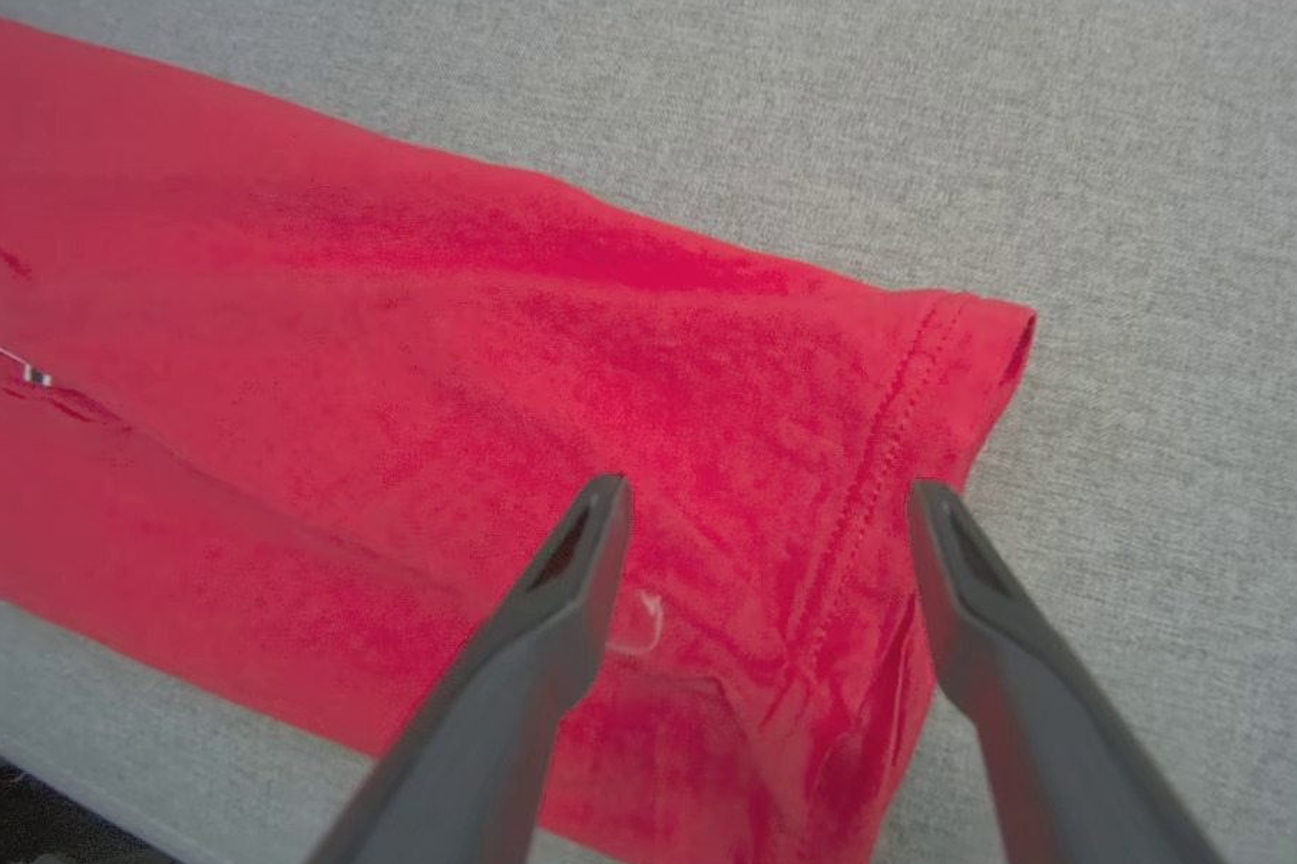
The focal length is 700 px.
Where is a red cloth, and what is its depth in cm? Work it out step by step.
Location: (397, 348)
Endpoints: (259, 712), (430, 151)
Size in pixels = √((430 − 259)² + (712 − 151)²) = 586 px
Real size ≈ 14.1 cm
Depth = focal length × real size / size in pixels = 700 × 14.1 / 586 = 16.8 cm
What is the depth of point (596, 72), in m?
0.191
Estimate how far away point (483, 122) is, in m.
0.191
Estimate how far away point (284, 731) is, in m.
0.166
